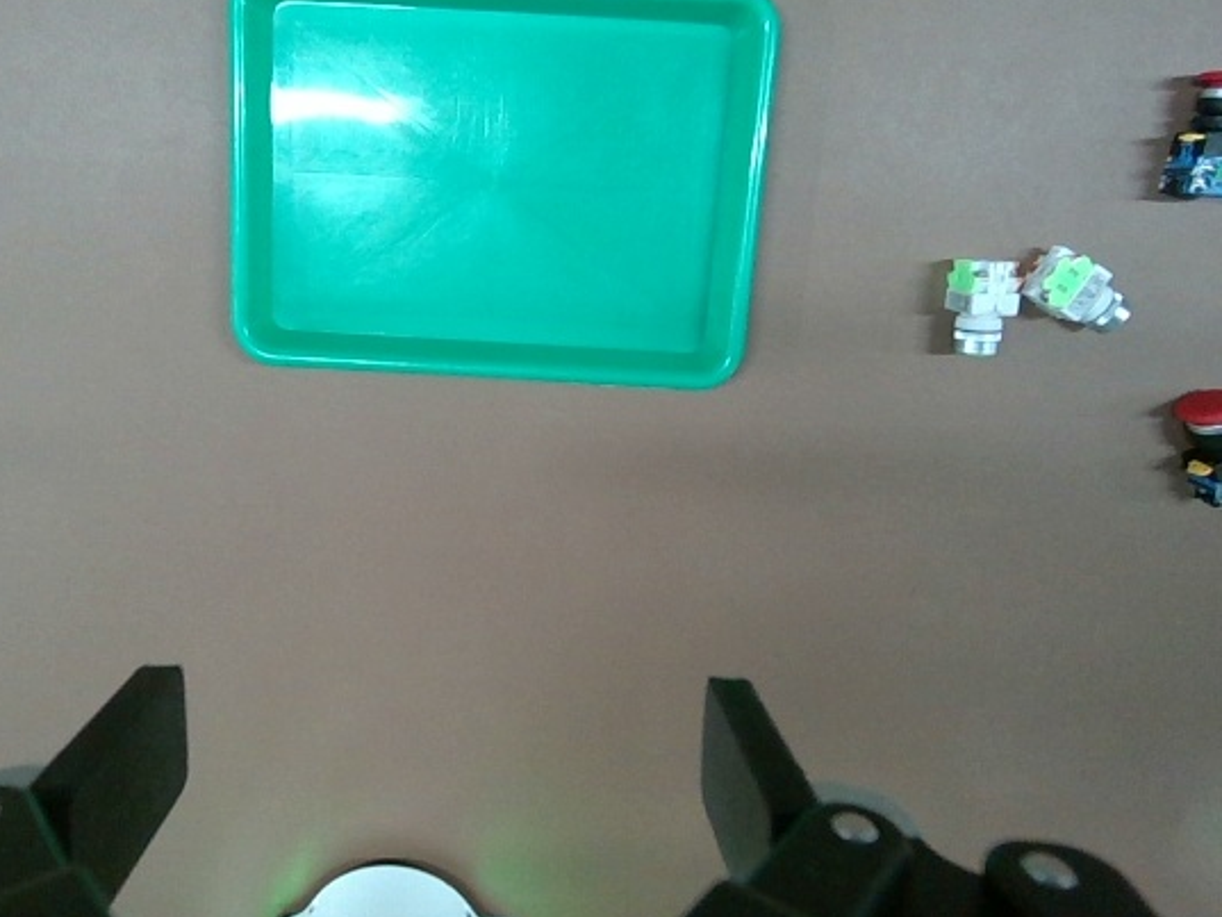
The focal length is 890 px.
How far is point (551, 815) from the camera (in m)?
0.687
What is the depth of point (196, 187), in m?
0.582
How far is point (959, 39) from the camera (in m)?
0.558
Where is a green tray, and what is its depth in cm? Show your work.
Position in the image: (497, 169)
Endpoints: (233, 159), (758, 187)
Apparent span = sqrt((758 - 233)^2 + (187 - 159)^2) = 526 px
Physical span ≈ 33.3 cm
Distance from the camera = focal length * physical span / apparent span = 890 * 33.3 / 526 = 56.3 cm
